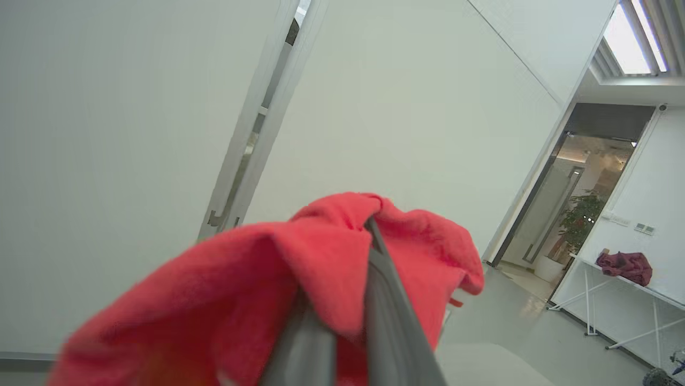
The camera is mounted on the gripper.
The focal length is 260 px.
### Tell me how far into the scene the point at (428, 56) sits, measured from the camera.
0.70 m

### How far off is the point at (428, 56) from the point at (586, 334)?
3.70 m

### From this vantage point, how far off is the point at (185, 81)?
0.50 m

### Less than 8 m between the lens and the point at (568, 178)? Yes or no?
yes

